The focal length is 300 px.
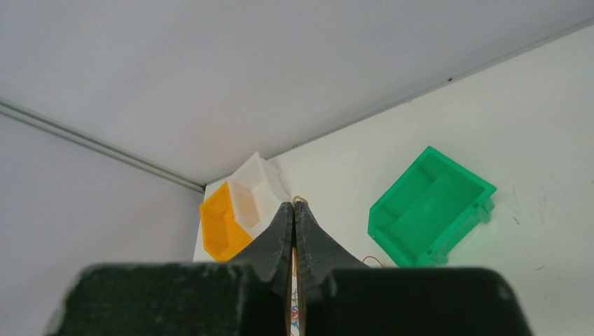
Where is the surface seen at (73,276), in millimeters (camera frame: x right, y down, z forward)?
(-516, 260, 707)

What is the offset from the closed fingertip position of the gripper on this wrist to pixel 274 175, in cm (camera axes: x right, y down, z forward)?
(-4.4, 0.2, 62.2)

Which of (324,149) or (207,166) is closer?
(324,149)

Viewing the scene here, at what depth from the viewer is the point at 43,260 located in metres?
0.675

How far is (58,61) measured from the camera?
0.586 m

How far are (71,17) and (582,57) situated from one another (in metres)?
0.830

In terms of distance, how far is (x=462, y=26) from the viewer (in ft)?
1.664

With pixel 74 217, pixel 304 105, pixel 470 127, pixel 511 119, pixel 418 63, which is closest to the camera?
pixel 511 119

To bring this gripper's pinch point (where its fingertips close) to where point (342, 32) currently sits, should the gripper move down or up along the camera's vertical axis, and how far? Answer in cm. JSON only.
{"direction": "up", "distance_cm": 25.1}

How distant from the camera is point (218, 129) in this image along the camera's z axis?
2.517ft

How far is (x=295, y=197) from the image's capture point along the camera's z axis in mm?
726

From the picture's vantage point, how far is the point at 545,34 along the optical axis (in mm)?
514

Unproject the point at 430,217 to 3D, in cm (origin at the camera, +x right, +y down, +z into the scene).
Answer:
(23.5, 8.5, 50.7)

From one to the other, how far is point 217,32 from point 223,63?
6.8 centimetres

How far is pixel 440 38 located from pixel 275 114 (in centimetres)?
37.1

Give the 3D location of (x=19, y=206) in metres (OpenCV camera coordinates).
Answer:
(-0.605, 0.090, 0.669)

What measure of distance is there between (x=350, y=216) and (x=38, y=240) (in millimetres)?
696

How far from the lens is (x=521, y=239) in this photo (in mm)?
417

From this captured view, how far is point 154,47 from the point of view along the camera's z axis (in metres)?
0.554

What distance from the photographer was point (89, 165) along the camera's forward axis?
80.5 cm

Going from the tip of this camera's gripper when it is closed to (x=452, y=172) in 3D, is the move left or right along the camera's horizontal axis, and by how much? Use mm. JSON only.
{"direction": "right", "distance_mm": 252}

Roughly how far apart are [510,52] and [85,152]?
1.005 meters

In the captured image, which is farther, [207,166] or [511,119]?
[207,166]

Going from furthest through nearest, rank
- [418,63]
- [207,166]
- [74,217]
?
1. [207,166]
2. [74,217]
3. [418,63]

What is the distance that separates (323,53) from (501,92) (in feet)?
1.051

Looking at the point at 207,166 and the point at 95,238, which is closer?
the point at 95,238

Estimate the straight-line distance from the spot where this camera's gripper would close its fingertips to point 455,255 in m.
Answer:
0.420
